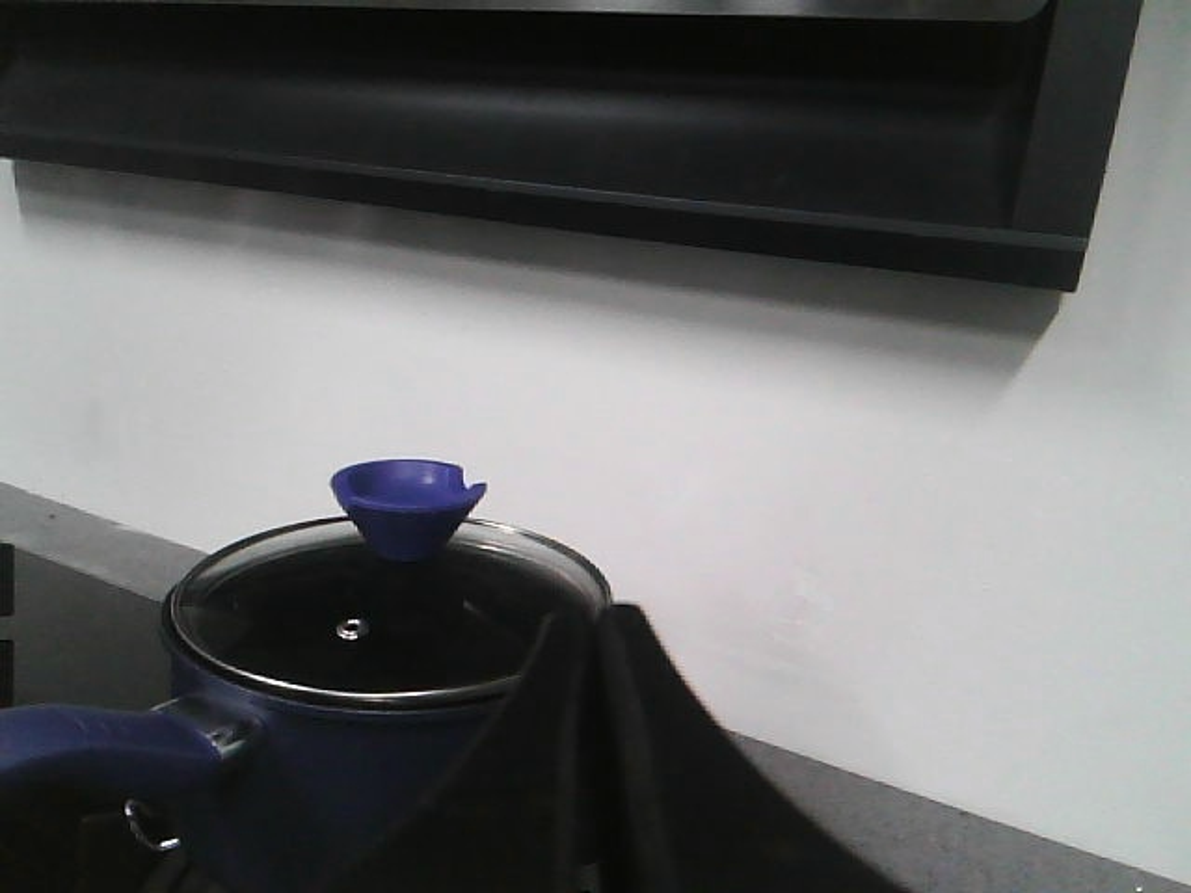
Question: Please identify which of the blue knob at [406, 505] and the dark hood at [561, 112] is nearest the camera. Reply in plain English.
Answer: The blue knob is closest.

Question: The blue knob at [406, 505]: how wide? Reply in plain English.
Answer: I'd say 48 mm.

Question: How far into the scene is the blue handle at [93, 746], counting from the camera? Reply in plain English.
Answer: The blue handle at [93, 746] sits about 250 mm away.

